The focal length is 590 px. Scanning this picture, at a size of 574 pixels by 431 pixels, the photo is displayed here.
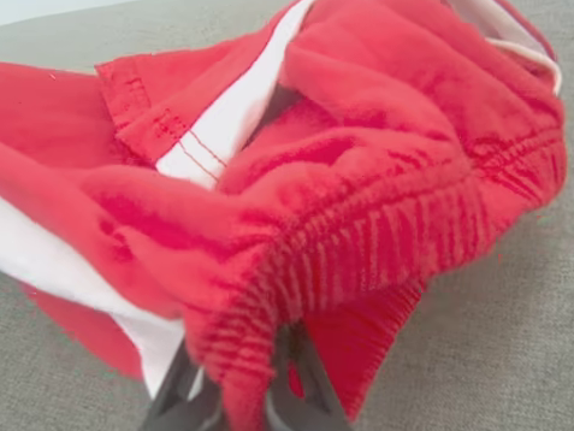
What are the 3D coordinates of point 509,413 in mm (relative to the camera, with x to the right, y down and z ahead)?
(58, 52, 151)

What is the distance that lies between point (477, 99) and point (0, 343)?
0.650 ft

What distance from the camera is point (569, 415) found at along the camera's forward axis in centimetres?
14.6

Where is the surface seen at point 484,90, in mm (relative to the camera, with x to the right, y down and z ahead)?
(43, -27, 133)

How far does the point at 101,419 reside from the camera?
0.191 meters

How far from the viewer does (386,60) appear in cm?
13.5

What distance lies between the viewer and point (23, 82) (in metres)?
0.259

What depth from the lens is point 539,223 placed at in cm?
18.7

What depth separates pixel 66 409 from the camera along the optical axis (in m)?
0.198

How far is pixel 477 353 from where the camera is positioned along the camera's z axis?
165mm

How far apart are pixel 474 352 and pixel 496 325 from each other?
0.033 feet

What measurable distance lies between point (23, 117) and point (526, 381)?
21.6cm

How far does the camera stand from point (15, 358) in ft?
0.723

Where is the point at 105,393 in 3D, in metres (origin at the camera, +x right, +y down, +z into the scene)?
(-0.063, 0.062, 0.198)

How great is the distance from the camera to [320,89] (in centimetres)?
12.5
